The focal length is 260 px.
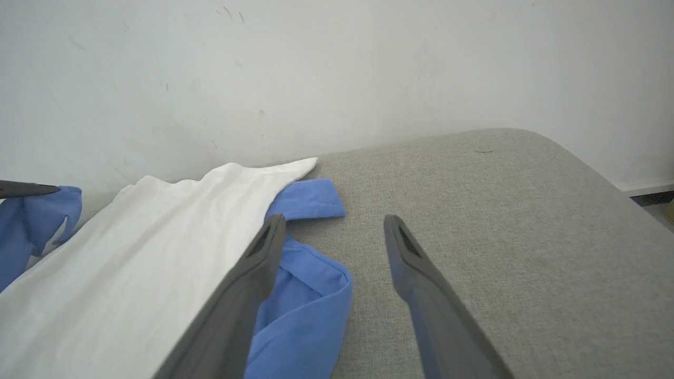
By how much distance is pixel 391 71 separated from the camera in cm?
46.0

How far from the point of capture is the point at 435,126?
1.712 ft

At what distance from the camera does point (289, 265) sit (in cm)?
21.5

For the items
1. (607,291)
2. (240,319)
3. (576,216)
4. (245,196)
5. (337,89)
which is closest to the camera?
(240,319)

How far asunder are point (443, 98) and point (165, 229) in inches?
19.51

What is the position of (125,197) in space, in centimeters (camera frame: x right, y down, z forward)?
(-31.4, 1.3, 38.0)

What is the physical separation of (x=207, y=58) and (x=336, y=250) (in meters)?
0.42

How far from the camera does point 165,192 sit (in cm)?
39.2

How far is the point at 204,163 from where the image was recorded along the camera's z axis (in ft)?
1.91

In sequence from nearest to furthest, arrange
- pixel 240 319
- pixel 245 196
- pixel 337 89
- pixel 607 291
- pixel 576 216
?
pixel 240 319
pixel 607 291
pixel 576 216
pixel 245 196
pixel 337 89

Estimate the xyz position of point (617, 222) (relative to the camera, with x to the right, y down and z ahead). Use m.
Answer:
(0.256, 0.031, 0.222)

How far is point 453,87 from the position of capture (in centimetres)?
47.5

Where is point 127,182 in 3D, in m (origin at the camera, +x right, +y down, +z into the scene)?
(-0.503, -0.015, 0.618)

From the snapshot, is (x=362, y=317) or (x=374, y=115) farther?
(x=374, y=115)

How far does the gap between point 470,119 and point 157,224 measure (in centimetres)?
55.5

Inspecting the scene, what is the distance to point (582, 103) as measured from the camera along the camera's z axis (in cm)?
48.8

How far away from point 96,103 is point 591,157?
3.475ft

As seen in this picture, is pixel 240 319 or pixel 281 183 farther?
pixel 281 183

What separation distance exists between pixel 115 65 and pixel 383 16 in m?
0.48

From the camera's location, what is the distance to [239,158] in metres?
0.57

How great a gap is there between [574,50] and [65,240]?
2.778 ft

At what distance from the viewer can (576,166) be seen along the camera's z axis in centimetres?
29.8
